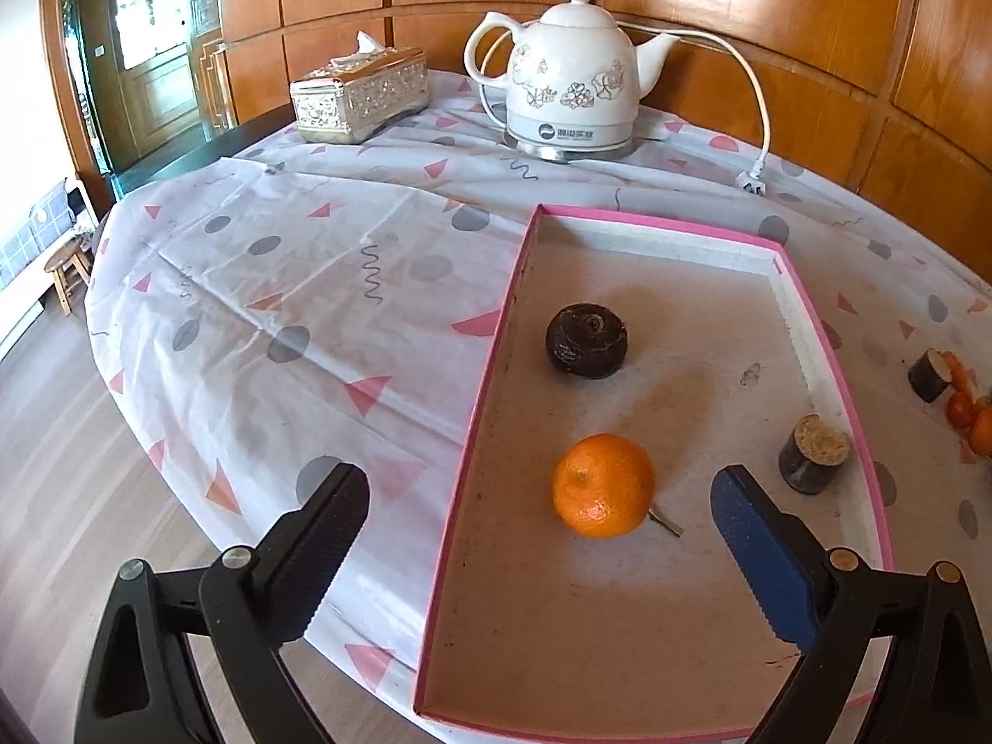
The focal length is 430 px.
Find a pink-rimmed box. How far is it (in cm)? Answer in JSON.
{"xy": [497, 337], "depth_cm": 20.4}
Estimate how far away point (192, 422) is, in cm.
19.7
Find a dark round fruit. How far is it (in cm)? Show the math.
Position in the image: (585, 339)
Edges: (545, 341), (628, 341)
Apparent size = 628 − 545 = 83 px
True size ≈ 4.2 cm
Distance = focal length × true size ÷ apparent size = 430 × 4.2 ÷ 83 = 21.8 cm
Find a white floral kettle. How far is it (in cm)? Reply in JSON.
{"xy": [574, 74], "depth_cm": 36.1}
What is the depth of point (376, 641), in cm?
14.2
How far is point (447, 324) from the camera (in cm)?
25.2
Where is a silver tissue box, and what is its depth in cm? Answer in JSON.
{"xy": [361, 94], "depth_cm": 43.6}
